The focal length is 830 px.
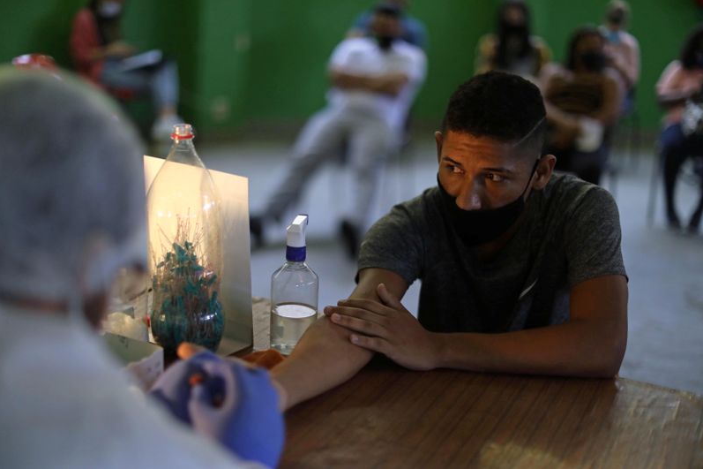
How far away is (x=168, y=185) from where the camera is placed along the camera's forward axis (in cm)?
129

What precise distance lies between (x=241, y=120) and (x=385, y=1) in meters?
1.57

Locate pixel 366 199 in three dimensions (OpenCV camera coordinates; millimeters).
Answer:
(80, -189, 4434)

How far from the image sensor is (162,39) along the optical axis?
6.32 metres

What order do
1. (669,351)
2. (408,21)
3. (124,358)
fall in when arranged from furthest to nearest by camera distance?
1. (408,21)
2. (669,351)
3. (124,358)

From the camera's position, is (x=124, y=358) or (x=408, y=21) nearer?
(x=124, y=358)

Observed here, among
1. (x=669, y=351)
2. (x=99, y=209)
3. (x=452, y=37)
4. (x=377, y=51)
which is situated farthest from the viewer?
(x=452, y=37)

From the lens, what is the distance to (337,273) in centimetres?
397

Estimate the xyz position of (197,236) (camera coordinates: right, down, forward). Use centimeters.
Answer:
(-24, 0, 127)

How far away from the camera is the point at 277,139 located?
6906 millimetres

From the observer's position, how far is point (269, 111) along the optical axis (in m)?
7.02

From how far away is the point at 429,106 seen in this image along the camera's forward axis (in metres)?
7.63

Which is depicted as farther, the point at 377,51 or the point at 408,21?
the point at 408,21

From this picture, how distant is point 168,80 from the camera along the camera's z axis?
5898mm

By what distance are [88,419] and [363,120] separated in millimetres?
4059

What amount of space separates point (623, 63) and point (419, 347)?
18.2ft

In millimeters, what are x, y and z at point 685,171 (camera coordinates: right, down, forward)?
(2632, -493, 6533)

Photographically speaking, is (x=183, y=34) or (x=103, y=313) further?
(x=183, y=34)

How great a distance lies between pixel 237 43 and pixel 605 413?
5.83m

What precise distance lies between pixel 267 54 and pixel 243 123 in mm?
602

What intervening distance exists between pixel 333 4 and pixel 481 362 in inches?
244

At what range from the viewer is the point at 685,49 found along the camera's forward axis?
5.42m

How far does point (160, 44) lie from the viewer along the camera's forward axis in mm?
6308
